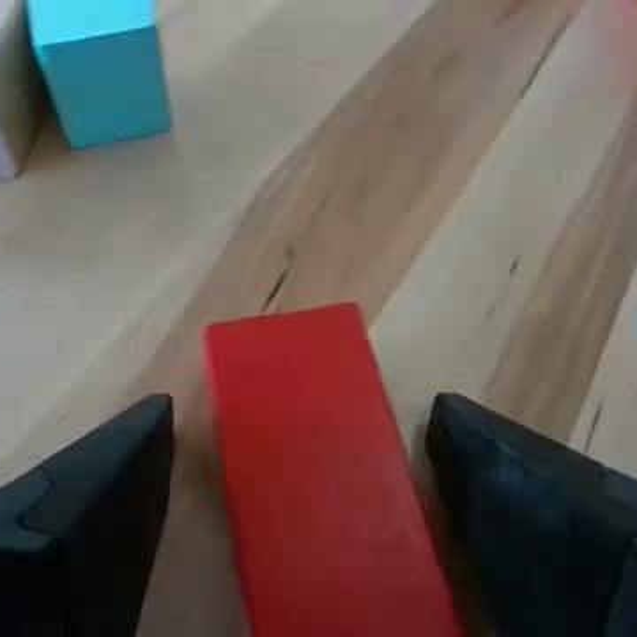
Operator: How far away is the red block @ column 335, row 556 from the hand's fingertips? Spell it out.
Robot: three centimetres
